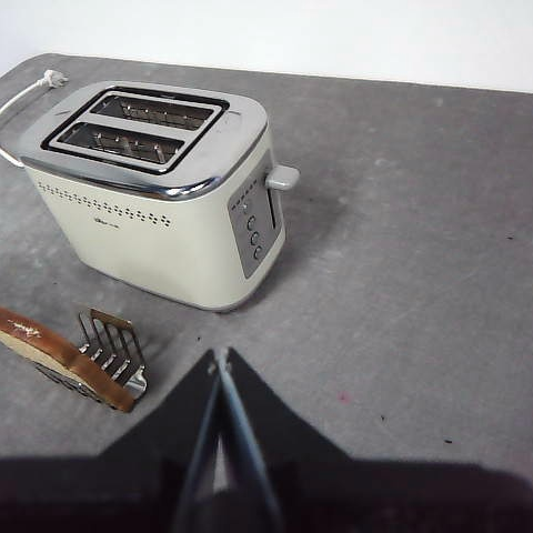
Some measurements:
From where this photo was taken, how far away is the rack? Roughly is fine. -> 21 in.
Measure the width of the toaster from the image. Roughly is fine. -> 11 in.
the toaster vs the grey table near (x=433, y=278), which is further away -> The grey table.
need distance the grey table to the rack near (x=107, y=356)
Roughly is fine. -> 14 in.
